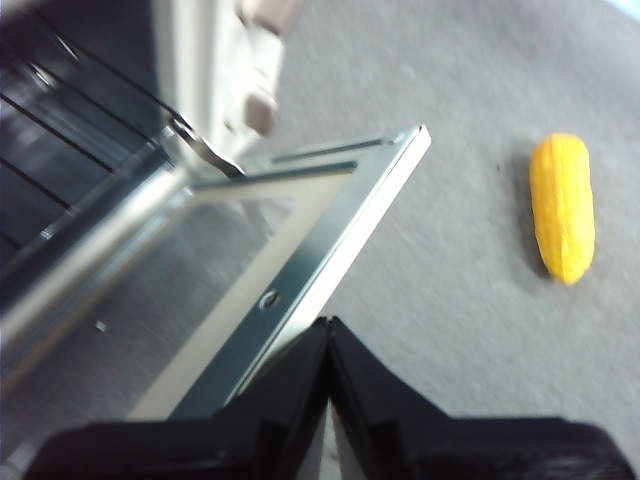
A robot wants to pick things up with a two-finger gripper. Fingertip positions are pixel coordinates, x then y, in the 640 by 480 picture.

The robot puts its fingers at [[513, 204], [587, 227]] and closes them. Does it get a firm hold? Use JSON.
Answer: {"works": true}

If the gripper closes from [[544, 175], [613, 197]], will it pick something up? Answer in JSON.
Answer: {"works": false, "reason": "finger_hits_object"}

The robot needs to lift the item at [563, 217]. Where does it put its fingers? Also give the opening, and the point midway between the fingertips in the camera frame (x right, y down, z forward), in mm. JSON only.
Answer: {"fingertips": [[503, 191], [597, 246]], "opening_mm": 89, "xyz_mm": [183, -18, 375]}

